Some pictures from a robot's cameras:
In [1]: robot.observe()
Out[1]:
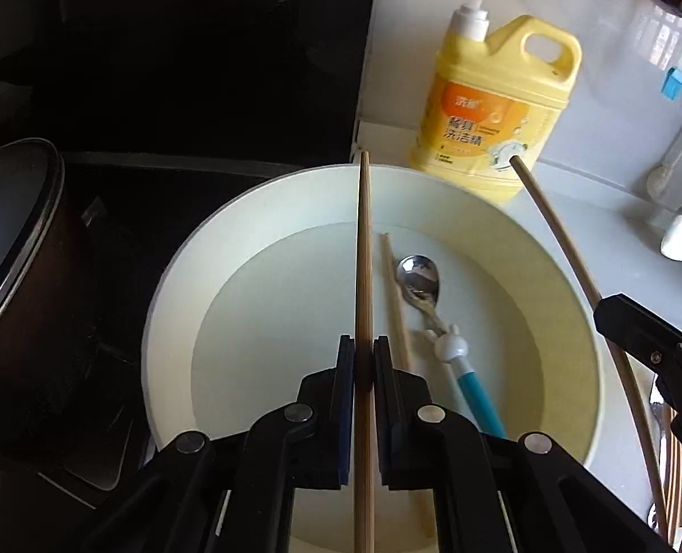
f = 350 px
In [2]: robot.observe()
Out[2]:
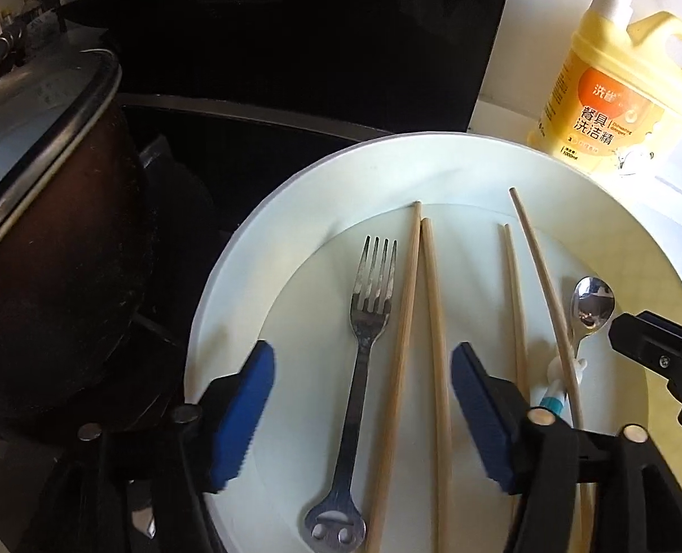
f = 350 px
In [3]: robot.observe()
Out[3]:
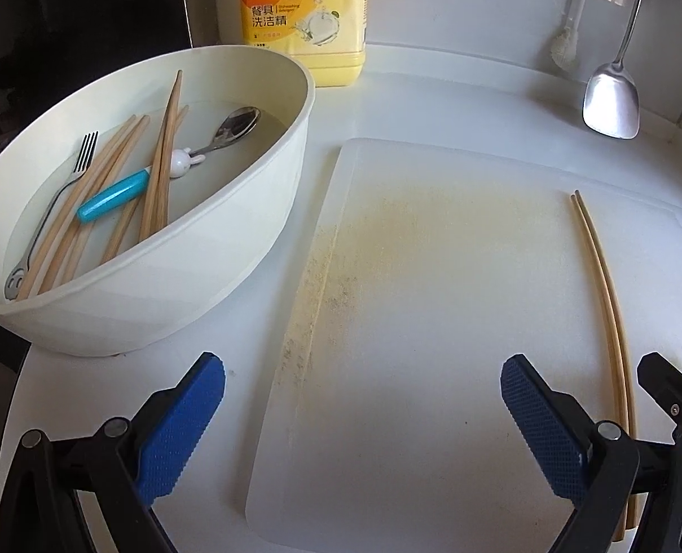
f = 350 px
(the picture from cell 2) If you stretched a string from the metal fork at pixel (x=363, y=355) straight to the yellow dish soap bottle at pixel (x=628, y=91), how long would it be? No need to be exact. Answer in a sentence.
Measured in 3D, the distance from the metal fork at pixel (x=363, y=355) to the yellow dish soap bottle at pixel (x=628, y=91) is 11 inches.
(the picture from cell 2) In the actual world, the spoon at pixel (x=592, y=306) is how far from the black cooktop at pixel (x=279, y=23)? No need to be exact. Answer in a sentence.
Between the spoon at pixel (x=592, y=306) and the black cooktop at pixel (x=279, y=23), the distance is 13 inches.
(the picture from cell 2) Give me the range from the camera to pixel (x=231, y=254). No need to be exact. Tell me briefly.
Pixel (x=231, y=254) lies at roughly 6 inches from the camera.
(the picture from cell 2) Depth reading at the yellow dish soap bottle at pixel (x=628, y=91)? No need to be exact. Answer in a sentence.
The distance between the lens and the yellow dish soap bottle at pixel (x=628, y=91) is 7 inches.
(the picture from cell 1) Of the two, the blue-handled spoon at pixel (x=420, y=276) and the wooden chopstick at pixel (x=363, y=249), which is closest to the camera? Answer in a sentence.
From the camera's viewpoint, the closer of the blue-handled spoon at pixel (x=420, y=276) and the wooden chopstick at pixel (x=363, y=249) is the wooden chopstick.
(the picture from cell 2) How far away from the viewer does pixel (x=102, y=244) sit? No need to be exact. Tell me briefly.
Along the camera's viewing axis, pixel (x=102, y=244) is 4 inches out.
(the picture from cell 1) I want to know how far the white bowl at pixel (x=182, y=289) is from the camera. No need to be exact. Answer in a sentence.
The camera's distance to the white bowl at pixel (x=182, y=289) comes out to 8 inches.
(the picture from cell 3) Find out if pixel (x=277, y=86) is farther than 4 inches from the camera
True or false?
true
